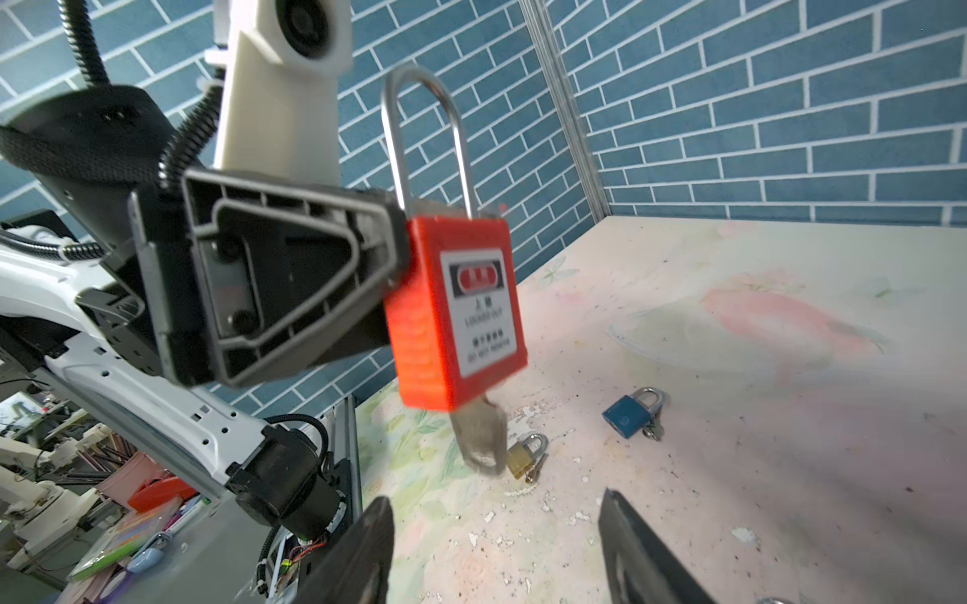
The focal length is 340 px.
[request] Which side of the red padlock near [455, 313], right or left in the camera view, faces away from the blue padlock near [630, 416]?
[reply] left
[request] For the red padlock near [455, 313] and the small brass padlock near [523, 454] to be equally far from the camera by moving only the red padlock near [455, 313], should the red padlock near [455, 313] go toward the camera or away from the camera?
[reply] away from the camera
[request] If the robot must leave behind whichever item appears nearer the top of the photo, which of the red padlock near [455, 313] or the blue padlock near [630, 416] does it take?
[reply] the blue padlock
[request] To pan the camera from the red padlock near [455, 313] toward the blue padlock near [630, 416], which way should it turn, right or left?
[reply] right
